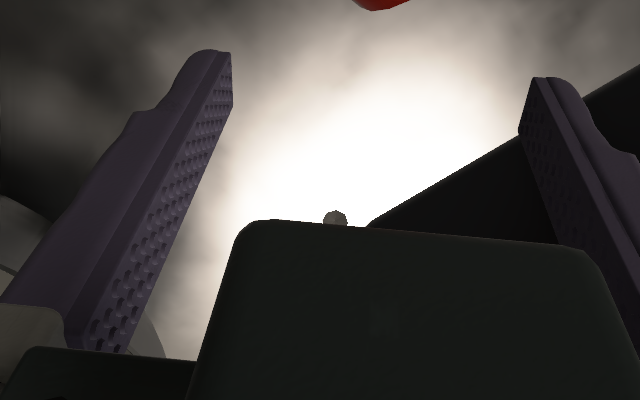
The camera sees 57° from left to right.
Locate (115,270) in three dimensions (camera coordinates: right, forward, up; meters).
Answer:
(-0.032, 0.092, -0.011)

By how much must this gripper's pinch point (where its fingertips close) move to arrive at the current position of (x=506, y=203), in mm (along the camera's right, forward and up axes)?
(36, -1, -31)

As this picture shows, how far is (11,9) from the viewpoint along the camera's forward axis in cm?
24.2

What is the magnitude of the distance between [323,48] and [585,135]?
0.151 m

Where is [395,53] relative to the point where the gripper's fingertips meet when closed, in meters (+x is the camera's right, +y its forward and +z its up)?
(0.018, 0.100, 0.035)

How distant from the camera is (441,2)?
0.252 m

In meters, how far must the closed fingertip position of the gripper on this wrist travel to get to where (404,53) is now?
0.108

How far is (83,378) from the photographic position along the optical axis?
0.063 meters

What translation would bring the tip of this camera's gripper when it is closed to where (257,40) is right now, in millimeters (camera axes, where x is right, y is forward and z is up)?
(-43, 92, 39)

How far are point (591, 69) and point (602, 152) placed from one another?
0.172 metres

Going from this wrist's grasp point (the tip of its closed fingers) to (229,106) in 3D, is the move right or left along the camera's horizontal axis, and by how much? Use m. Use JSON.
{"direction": "left", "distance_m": 0.041}

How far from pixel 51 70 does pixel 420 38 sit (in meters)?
0.162

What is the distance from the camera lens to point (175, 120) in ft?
0.420

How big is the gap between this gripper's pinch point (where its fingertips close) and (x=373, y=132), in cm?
12.6

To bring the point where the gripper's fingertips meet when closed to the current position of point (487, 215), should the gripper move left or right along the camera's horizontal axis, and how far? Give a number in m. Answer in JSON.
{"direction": "right", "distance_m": 0.031}

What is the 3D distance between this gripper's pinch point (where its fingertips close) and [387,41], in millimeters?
105

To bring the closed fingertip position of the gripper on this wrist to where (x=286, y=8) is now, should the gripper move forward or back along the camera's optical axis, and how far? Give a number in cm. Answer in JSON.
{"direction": "forward", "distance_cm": 8.4}

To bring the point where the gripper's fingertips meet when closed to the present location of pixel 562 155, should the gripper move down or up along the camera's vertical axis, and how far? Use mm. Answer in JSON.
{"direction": "down", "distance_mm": 20}

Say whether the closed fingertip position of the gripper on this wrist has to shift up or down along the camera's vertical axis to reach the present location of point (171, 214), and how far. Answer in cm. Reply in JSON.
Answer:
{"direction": "down", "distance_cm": 3.3}

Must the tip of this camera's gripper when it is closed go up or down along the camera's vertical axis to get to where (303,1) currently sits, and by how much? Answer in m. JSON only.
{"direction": "up", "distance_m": 0.053}
